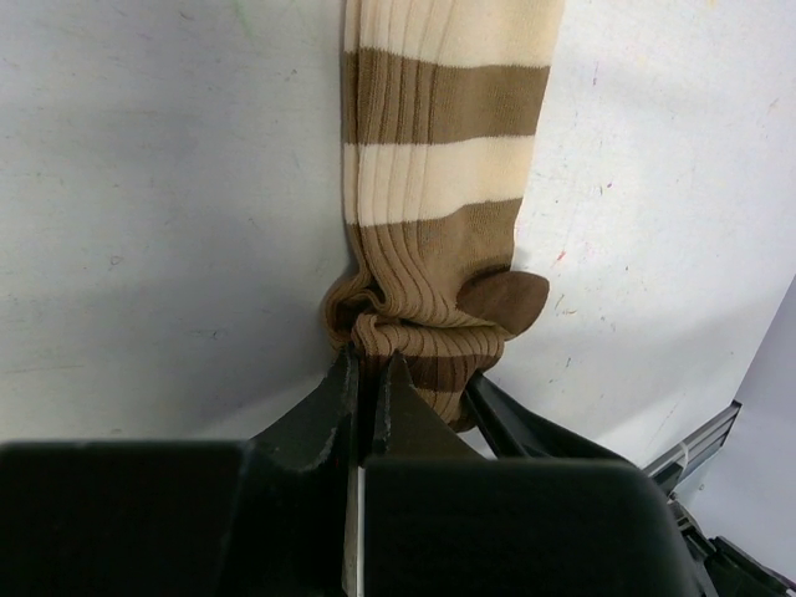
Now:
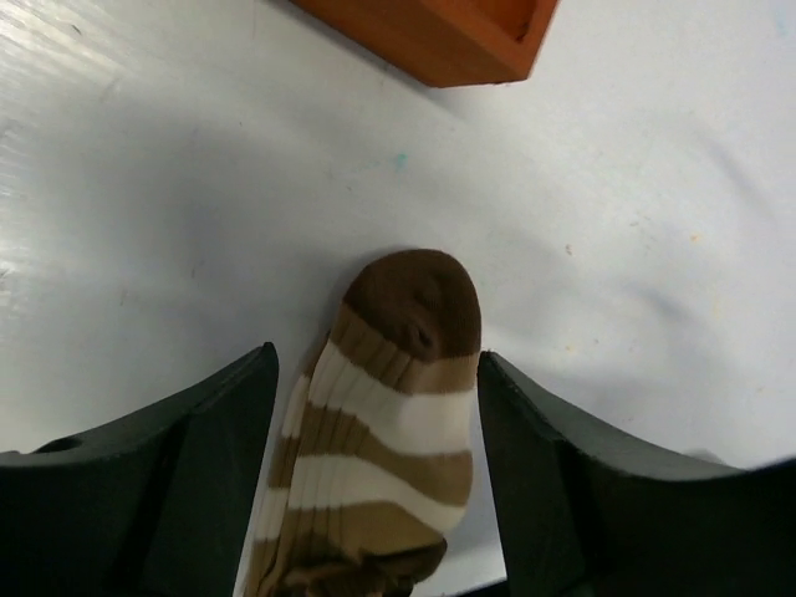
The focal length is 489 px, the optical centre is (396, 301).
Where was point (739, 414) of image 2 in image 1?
[747, 144]
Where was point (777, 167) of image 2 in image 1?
out of view
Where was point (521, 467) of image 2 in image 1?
on the gripper
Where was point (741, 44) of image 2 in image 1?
out of view
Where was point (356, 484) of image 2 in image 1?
moved
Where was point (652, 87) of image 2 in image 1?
out of view
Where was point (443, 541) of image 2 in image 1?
moved
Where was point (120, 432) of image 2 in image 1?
on the gripper
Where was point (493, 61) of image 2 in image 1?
out of view
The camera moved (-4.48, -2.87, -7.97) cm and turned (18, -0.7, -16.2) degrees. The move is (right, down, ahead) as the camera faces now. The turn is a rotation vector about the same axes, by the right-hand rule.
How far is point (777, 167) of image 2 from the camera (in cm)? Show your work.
Match in image 1: out of view, so can't triangulate
Depth: about 30.3 cm
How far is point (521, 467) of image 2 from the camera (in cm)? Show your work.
Match in image 1: it moves with the camera, so can't triangulate
Depth: about 9.8 cm
